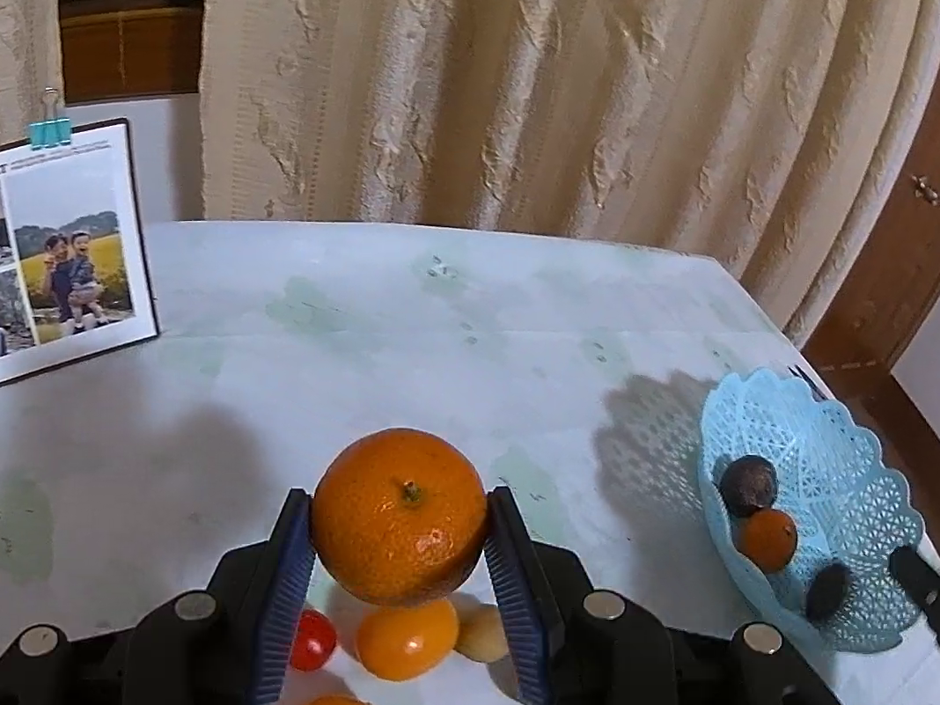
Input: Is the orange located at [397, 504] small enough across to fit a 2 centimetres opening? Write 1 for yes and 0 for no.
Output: 0
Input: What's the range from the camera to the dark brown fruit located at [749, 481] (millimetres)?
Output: 285 millimetres
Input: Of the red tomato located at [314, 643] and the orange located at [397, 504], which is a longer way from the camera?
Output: the red tomato
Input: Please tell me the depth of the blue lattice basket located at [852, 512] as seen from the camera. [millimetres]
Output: 283 millimetres
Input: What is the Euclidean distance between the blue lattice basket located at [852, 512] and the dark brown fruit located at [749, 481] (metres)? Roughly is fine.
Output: 0.12 metres
